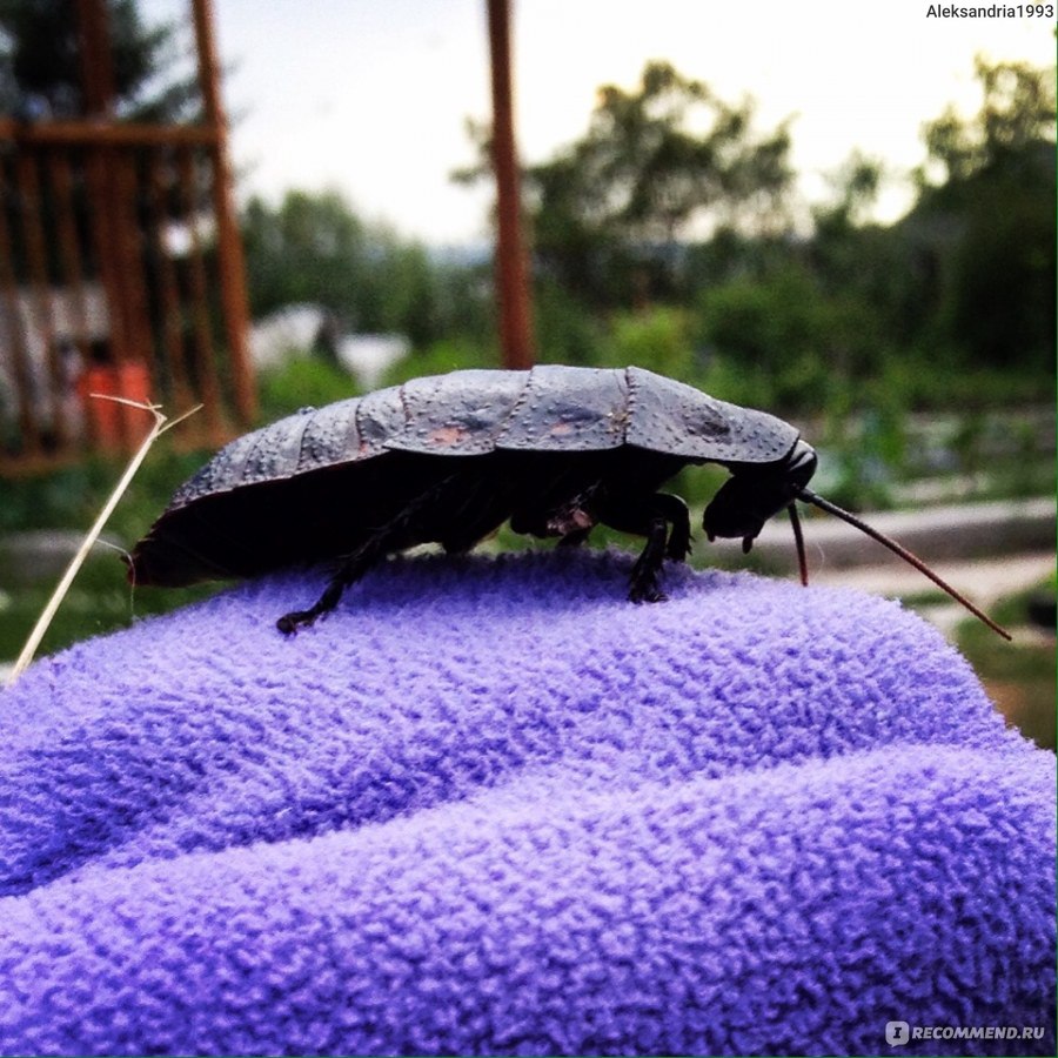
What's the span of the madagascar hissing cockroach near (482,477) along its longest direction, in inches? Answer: 2.2in.
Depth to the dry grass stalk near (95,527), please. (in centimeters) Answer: 15.0cm.
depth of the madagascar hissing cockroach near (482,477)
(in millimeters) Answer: 135mm.
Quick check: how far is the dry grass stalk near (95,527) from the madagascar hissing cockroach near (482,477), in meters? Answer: 0.040m.
